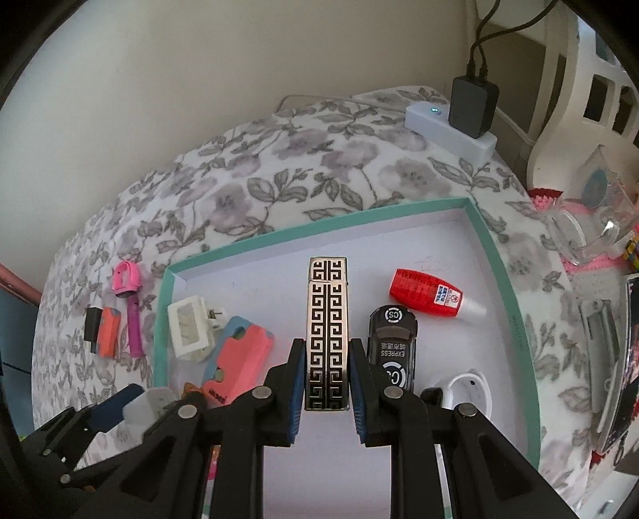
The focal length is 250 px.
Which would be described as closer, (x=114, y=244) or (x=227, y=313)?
(x=227, y=313)

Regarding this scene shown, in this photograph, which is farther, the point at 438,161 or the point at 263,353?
the point at 438,161

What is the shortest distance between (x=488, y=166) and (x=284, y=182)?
24.3cm

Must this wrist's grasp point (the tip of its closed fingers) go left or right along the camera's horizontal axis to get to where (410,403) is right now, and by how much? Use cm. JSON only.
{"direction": "right", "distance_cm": 2.7}

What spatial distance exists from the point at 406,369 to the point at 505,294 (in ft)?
0.313

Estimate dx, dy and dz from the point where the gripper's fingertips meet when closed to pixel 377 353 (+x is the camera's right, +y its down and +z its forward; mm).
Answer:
(32, 8, 15)

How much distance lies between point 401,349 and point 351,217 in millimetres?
108

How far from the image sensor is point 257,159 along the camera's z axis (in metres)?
0.298

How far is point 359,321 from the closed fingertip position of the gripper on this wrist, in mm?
60

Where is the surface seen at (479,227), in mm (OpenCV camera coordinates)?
(126, -44, 168)

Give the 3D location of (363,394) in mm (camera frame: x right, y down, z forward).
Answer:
(14, 39, 78)

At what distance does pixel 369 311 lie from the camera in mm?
184

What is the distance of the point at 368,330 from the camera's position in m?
0.179

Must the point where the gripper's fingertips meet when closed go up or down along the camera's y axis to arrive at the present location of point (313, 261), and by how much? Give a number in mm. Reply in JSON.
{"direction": "up", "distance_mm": 47}

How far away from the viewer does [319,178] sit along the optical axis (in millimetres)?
255

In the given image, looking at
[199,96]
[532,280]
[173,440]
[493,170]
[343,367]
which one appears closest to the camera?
[173,440]

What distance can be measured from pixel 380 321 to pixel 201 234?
0.226 metres

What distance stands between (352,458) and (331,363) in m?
0.097

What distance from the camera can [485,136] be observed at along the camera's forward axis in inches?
7.93

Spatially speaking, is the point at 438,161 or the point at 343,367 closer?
the point at 343,367

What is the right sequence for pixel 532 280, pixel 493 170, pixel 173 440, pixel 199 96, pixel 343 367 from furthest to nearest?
pixel 199 96 → pixel 493 170 → pixel 532 280 → pixel 343 367 → pixel 173 440

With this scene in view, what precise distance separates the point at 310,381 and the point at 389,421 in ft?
0.155

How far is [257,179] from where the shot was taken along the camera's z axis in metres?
0.278

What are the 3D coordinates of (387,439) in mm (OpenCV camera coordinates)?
(20, 50, 64)

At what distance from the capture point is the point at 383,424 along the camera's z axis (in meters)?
0.067

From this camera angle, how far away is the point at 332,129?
0.293 meters

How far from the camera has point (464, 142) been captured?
0.212 m
